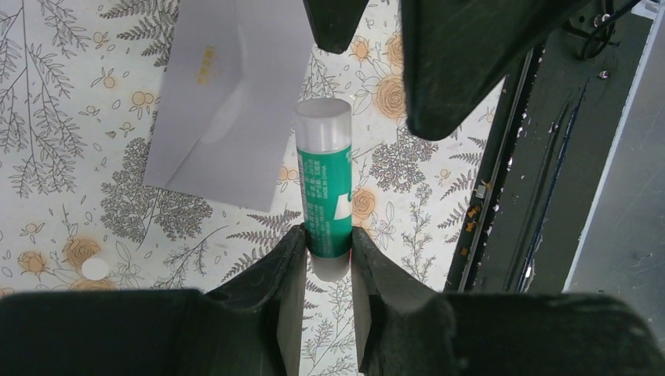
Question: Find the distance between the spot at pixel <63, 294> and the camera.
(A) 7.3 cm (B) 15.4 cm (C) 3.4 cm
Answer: C

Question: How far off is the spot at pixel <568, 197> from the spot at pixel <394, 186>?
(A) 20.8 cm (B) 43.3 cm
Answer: A

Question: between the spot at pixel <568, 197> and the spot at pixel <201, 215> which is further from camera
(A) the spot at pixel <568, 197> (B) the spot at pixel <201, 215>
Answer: A

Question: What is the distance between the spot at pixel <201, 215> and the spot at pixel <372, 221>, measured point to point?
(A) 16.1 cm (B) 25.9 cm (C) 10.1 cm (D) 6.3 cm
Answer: A

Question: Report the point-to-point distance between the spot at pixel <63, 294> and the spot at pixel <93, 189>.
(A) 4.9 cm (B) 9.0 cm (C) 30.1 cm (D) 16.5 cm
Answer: C

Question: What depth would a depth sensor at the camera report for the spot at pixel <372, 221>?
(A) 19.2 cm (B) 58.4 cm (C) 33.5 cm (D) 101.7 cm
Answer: C

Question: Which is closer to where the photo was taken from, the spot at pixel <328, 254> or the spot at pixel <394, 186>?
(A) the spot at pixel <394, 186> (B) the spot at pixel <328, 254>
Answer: B

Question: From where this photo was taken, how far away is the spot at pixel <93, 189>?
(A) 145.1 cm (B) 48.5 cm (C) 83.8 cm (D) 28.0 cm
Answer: D

